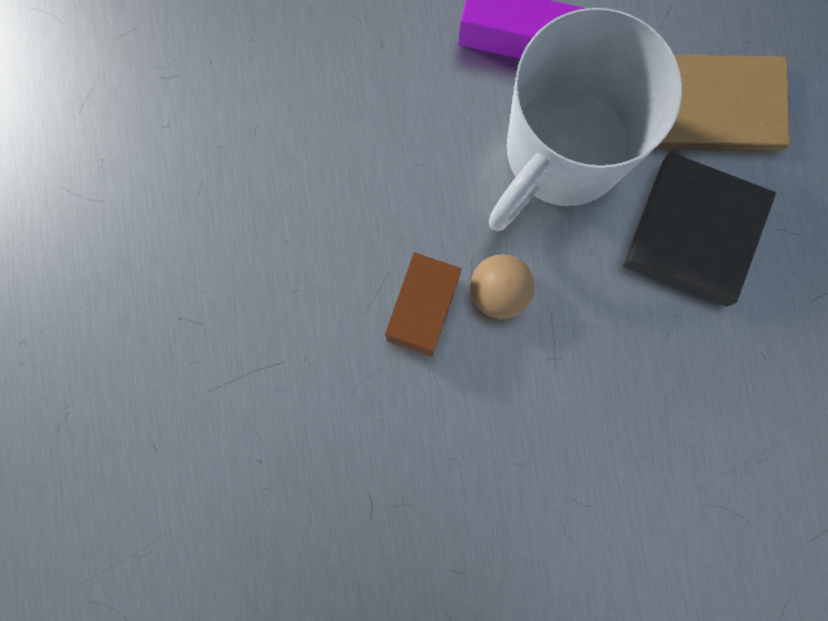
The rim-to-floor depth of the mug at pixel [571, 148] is 0.106 meters.
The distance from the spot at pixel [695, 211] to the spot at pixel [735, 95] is 0.084 meters.
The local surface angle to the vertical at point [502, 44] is 0 degrees.
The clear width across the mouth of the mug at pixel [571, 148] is 0.087 meters.
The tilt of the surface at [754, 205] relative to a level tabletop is 0 degrees.
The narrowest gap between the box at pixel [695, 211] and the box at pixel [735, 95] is 0.008 meters.
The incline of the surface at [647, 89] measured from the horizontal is 87 degrees.
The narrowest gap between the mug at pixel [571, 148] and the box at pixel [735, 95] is 0.016 meters.
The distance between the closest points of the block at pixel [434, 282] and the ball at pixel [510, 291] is 0.007 meters.
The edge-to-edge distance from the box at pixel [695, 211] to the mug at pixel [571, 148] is 0.020 meters.
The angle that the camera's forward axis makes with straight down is 8 degrees.
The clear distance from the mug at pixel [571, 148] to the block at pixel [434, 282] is 0.029 meters.
